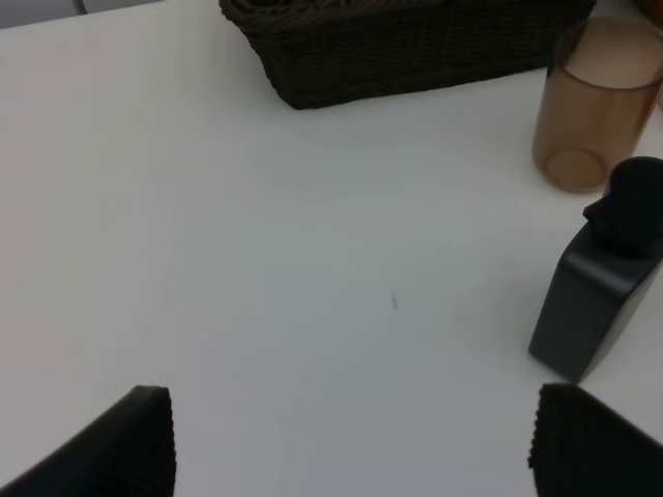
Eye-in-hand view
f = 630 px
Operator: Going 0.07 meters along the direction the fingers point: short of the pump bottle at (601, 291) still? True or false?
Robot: true
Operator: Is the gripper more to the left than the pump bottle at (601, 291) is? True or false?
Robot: true
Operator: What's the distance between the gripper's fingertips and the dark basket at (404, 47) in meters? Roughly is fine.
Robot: approx 0.38 meters
